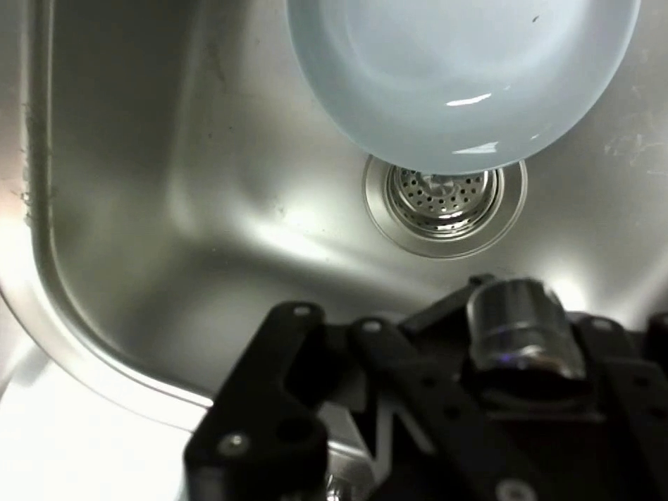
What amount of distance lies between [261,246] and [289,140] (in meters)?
0.09

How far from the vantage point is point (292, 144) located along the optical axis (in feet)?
1.27

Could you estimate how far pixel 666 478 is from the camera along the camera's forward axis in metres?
0.07

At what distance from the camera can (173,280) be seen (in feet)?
1.18

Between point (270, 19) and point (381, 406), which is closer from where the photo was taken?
point (381, 406)

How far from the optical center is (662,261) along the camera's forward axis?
1.259ft

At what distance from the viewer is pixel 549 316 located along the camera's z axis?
11.0cm

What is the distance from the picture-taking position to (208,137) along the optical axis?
38.1cm

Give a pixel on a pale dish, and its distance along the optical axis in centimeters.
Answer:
(462,69), 33.6 centimeters

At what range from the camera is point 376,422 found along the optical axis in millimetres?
112

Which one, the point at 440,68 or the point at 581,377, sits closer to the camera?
the point at 581,377

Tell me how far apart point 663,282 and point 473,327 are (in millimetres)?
355

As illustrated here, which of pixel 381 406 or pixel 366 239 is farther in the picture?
pixel 366 239

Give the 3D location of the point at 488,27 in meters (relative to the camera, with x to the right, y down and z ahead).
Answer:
(0.099, -0.142, 0.324)

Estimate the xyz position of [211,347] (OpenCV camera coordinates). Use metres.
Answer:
(-0.079, 0.063, 0.343)

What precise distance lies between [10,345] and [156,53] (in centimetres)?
21.8

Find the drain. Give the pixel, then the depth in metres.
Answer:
(444, 209), 0.401 metres

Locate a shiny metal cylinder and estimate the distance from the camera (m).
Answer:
(519, 321), 0.109 m

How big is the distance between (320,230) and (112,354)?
0.18 m

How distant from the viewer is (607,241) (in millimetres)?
386
